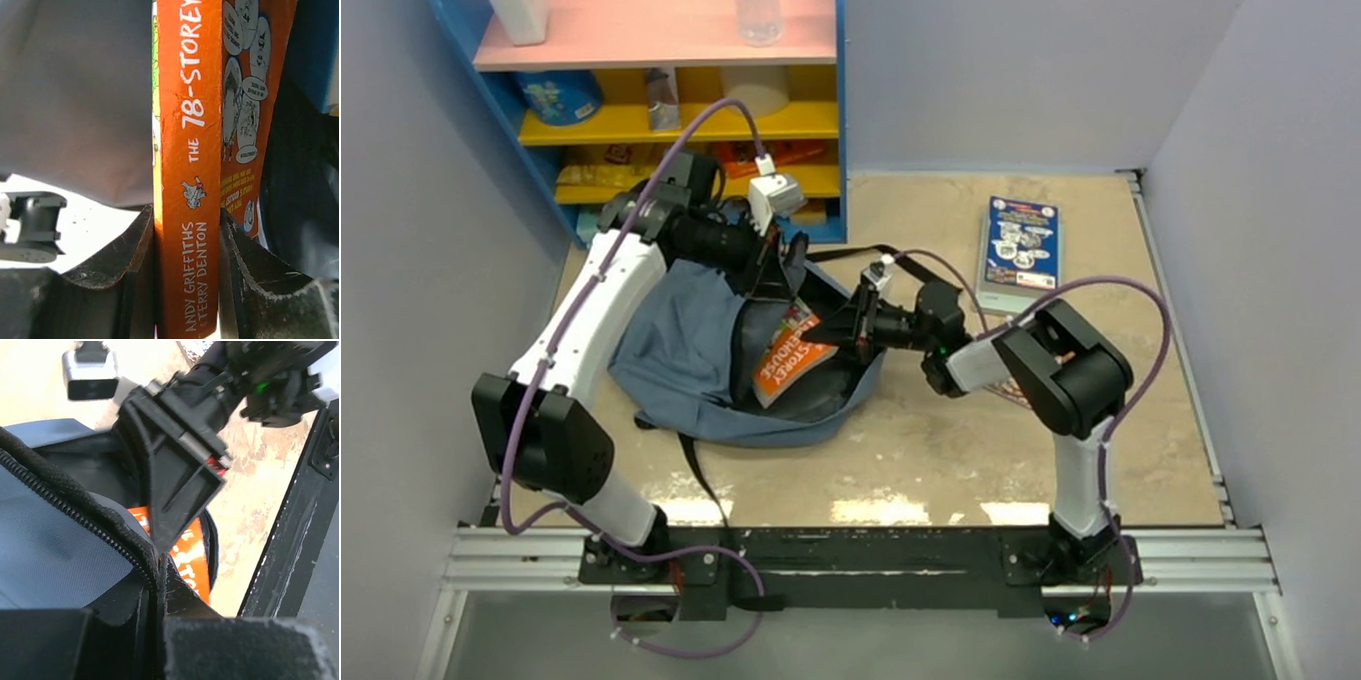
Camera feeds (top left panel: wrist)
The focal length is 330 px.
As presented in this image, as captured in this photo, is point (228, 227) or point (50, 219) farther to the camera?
point (50, 219)

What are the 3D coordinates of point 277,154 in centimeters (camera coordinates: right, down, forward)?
(10.9, -1.5, 32.9)

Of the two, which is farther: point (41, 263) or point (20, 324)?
point (41, 263)

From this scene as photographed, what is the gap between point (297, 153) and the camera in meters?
0.316

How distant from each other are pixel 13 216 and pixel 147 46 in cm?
38.5

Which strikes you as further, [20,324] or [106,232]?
[106,232]

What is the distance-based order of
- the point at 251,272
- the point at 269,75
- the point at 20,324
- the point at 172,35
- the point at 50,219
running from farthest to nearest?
the point at 50,219 → the point at 269,75 → the point at 172,35 → the point at 251,272 → the point at 20,324

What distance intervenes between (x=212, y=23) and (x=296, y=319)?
3.48 inches

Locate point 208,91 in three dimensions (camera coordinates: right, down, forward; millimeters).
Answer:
(12, -25, 106)

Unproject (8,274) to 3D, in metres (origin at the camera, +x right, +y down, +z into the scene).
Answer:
(-0.016, 0.011, 0.035)

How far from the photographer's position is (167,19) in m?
0.101

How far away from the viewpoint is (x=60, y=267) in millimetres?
473

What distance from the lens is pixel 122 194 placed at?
0.691 ft

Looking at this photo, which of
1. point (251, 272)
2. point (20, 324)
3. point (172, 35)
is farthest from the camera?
point (172, 35)

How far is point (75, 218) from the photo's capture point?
1.545ft

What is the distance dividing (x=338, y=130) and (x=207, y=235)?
0.718 ft

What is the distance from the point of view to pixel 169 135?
106 millimetres

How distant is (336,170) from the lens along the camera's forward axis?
0.895 ft

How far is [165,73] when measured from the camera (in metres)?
0.103

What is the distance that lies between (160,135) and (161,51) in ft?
0.085

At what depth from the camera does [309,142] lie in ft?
1.016

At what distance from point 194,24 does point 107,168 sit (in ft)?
0.365

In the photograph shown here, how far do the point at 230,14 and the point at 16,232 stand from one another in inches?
16.71
